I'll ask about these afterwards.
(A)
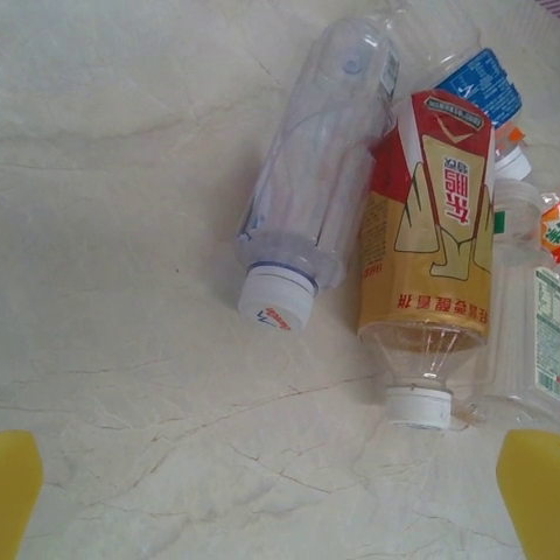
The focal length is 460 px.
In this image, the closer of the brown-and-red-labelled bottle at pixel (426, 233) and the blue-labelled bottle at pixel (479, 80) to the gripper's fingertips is the brown-and-red-labelled bottle.
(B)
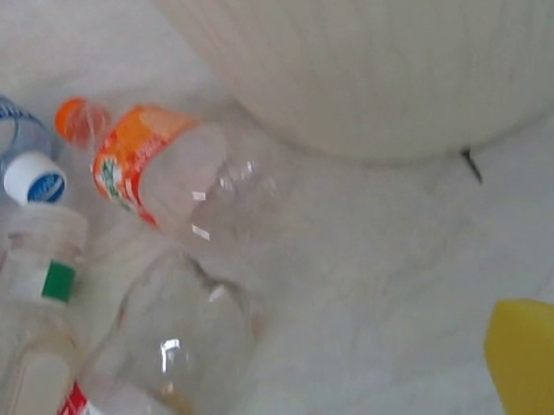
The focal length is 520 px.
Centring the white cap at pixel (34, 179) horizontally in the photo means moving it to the right.
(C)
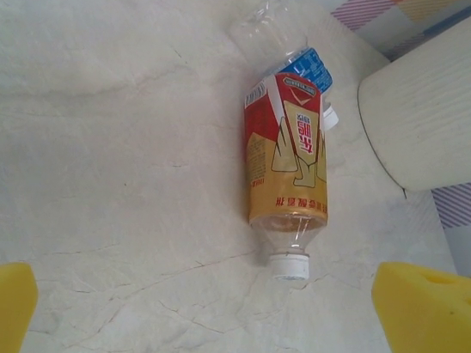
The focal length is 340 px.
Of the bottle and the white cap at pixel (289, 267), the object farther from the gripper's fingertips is the bottle.
